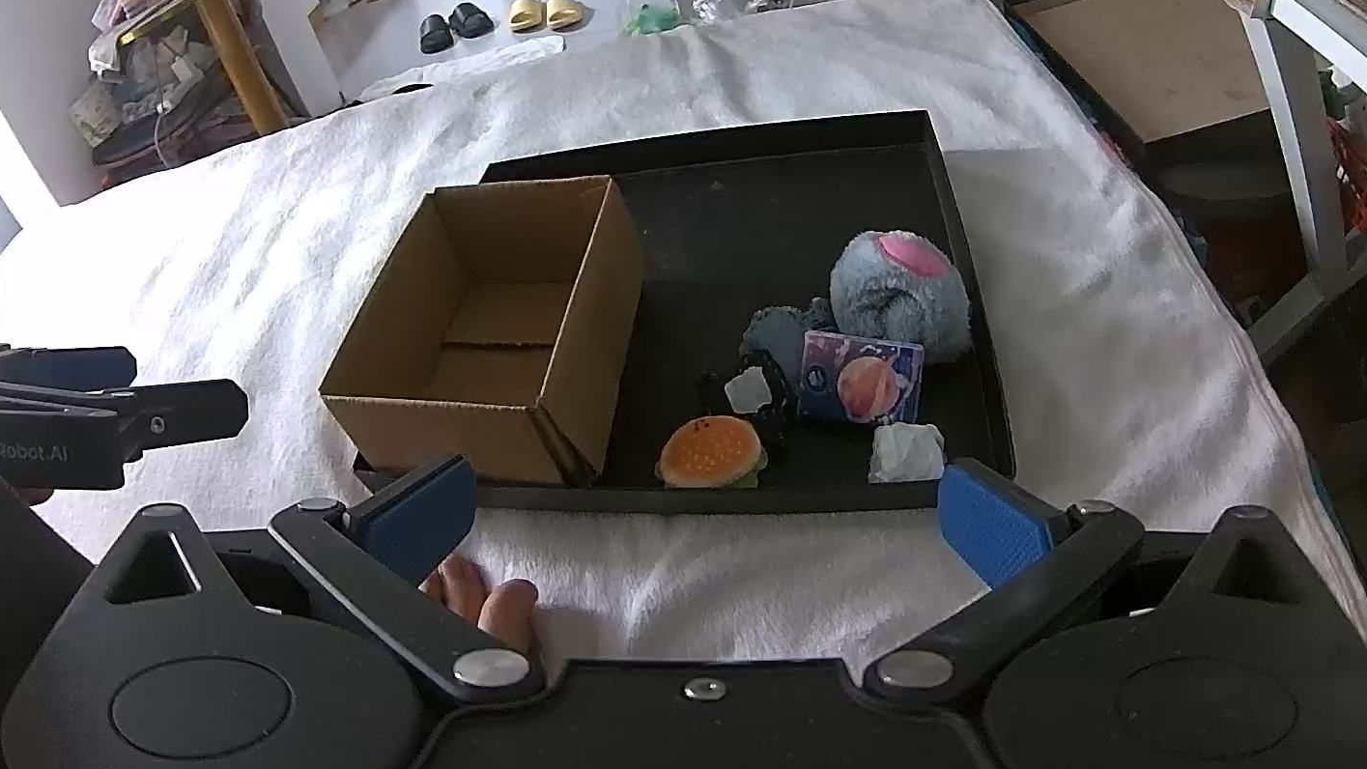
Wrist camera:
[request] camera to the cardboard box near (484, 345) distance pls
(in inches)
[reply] 19.9 in
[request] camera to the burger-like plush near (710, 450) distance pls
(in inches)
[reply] 15.5 in
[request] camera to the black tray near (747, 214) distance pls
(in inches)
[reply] 22.6 in
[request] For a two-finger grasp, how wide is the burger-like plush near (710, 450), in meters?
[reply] 0.057 m
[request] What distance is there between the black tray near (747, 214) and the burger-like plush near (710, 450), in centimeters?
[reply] 23.5 cm
